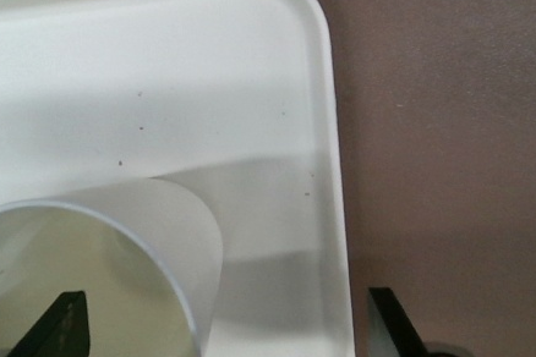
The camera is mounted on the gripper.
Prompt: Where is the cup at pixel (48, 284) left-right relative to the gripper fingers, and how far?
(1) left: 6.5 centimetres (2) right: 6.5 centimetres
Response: (1)

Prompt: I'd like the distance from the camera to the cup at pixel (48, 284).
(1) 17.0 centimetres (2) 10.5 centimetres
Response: (1)

